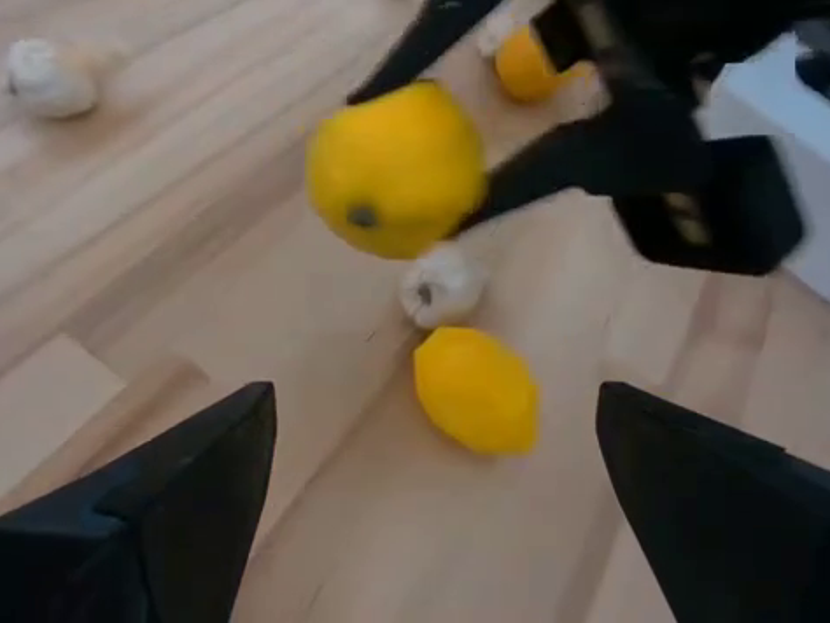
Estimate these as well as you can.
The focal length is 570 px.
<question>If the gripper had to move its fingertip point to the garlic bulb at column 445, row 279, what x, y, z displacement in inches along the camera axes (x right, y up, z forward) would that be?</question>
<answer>(0.7, 1.4, 7.0)</answer>
